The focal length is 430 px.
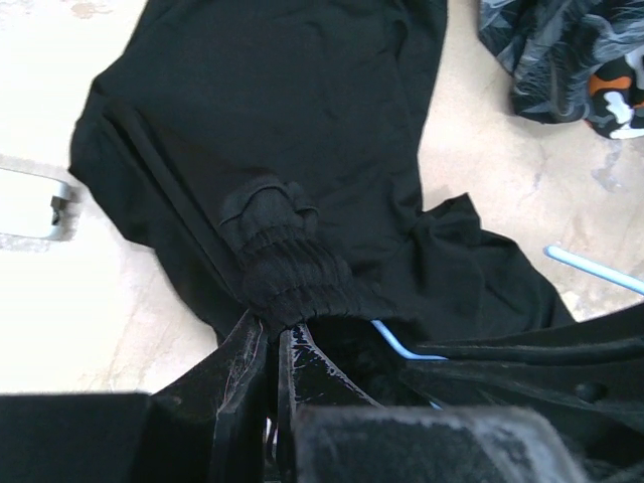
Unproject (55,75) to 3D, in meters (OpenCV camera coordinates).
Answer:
(-0.177, -0.110, 0.276)

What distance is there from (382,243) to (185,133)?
6.58 inches

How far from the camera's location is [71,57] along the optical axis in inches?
11.00

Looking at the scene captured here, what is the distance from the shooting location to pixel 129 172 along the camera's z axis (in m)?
0.256

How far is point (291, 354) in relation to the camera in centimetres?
9.8

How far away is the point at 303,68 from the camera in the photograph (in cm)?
33.3

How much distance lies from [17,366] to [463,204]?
334 millimetres

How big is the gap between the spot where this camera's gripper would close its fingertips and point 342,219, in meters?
0.198

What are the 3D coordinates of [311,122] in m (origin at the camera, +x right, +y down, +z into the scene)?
(-0.009, -0.092, 0.333)

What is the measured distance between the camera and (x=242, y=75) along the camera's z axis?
1.041 feet

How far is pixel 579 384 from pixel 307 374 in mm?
115

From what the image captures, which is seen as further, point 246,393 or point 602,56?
point 602,56

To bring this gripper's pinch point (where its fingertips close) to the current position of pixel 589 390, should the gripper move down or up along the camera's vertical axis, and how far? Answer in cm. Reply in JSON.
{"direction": "down", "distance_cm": 2.4}

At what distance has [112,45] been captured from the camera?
289 millimetres

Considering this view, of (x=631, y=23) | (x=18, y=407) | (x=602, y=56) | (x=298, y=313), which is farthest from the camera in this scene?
(x=602, y=56)

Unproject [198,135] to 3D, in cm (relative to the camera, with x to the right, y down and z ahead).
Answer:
(-8.8, -7.6, 30.5)

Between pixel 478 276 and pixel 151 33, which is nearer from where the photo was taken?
pixel 151 33

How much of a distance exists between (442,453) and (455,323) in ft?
1.063

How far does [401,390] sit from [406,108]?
23.4 centimetres

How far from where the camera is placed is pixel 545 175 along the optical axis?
0.410 meters

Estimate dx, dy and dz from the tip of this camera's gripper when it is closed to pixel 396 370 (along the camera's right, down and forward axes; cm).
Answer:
(5.0, 3.3, 5.3)

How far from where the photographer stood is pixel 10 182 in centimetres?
24.2

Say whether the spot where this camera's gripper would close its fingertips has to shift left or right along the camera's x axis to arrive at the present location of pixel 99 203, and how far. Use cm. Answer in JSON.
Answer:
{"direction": "left", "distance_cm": 12.7}

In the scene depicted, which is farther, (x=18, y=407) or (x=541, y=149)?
(x=541, y=149)

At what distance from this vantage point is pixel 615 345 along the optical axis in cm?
15.3

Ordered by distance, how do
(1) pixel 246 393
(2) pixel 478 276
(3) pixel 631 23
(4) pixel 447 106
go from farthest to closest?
(4) pixel 447 106 > (2) pixel 478 276 > (3) pixel 631 23 > (1) pixel 246 393
